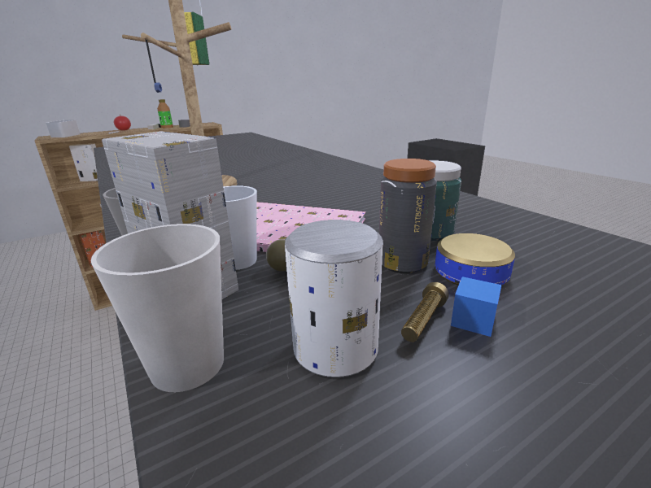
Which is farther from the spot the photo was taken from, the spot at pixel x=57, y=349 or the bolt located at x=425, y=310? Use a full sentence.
Of the spot at pixel x=57, y=349 and the bolt located at x=425, y=310, the camera is farther from the spot at pixel x=57, y=349.
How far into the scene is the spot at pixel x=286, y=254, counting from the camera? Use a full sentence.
The spot at pixel x=286, y=254 has a depth from the camera of 26.5 cm.
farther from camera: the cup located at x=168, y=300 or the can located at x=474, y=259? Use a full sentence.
Of the cup located at x=168, y=300 and the can located at x=474, y=259, the more remote from the camera is the can.
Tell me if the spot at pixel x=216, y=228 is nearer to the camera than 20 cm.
nope
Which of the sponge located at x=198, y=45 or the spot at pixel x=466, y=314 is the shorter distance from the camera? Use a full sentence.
Looking at the sponge located at x=198, y=45 and the spot at pixel x=466, y=314, the camera sits closer to the spot at pixel x=466, y=314.
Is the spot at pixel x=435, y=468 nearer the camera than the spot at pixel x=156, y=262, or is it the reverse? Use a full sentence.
Looking at the spot at pixel x=435, y=468 and the spot at pixel x=156, y=262, what sits nearer the lens is the spot at pixel x=435, y=468.
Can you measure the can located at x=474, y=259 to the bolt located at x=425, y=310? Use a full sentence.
The vector from the can located at x=474, y=259 to the bolt located at x=425, y=310 has a length of 10.0 cm.
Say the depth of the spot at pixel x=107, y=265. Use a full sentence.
Seen from the camera, the spot at pixel x=107, y=265 lies at a depth of 25.8 cm.
